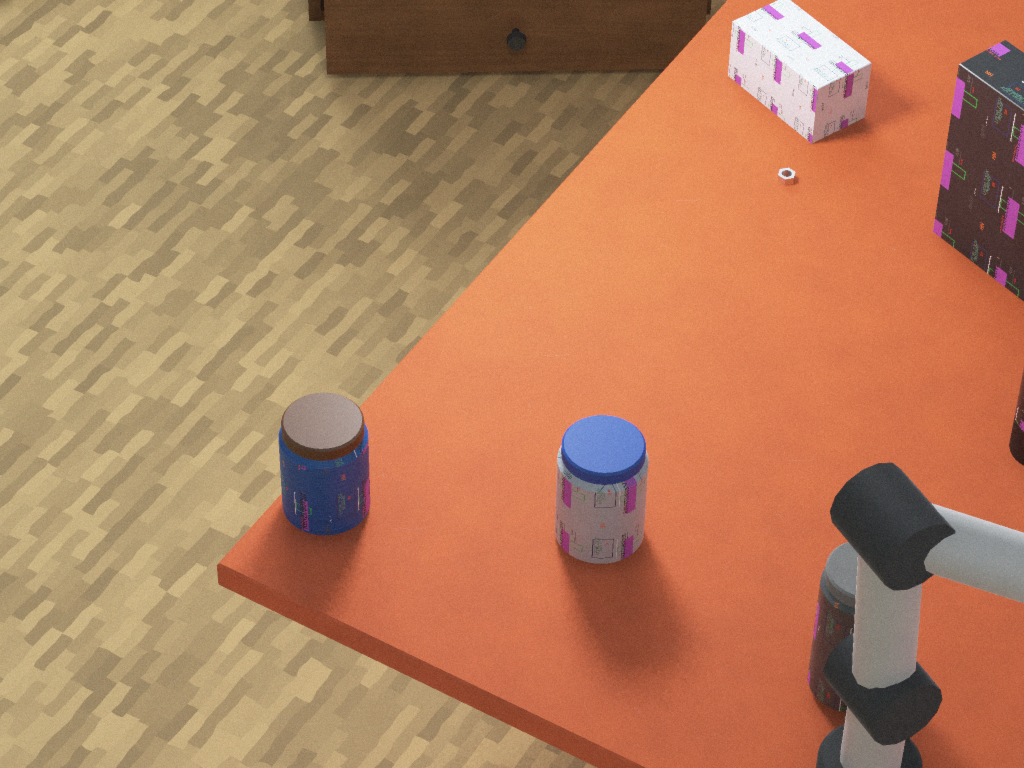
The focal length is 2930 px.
(1) How far does the spot at [78, 761] lie from the point of view of this shot in cm? Tell me briefly.
Solution: 321 centimeters.
(2) I want to know how far the jar at [324, 464] is from the box at [799, 69]. Use cm. Tell me briefly.
Solution: Just about 74 centimeters.
(3) Depth estimate for the box at [799, 69], please. Use cm. Tell me briefly.
Solution: 298 centimeters or so.
(4) How much distance separates the camera from the nut at [786, 179] in cm? Tell me briefly.
Solution: Around 296 centimeters.
